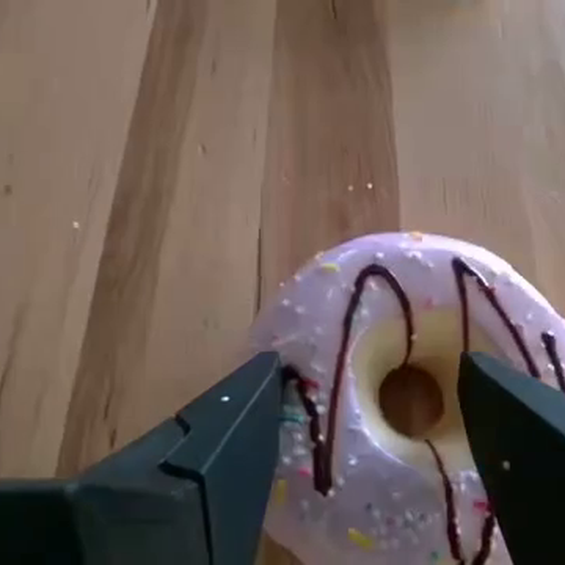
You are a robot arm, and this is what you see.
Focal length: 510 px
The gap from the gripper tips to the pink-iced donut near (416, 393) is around 1.1 cm.
